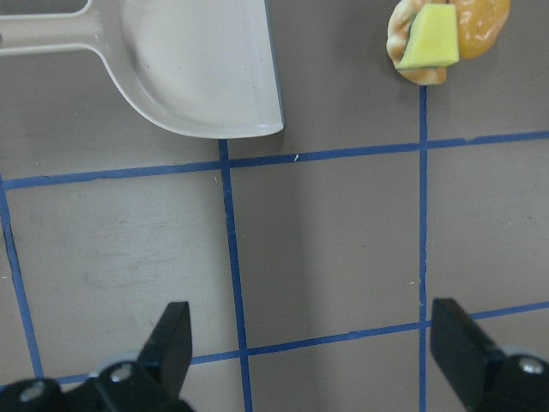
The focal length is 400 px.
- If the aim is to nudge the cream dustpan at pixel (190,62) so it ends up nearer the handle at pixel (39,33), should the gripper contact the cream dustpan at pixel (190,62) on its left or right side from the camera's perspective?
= right
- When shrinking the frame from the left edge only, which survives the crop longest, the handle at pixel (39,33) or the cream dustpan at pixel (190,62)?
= the cream dustpan
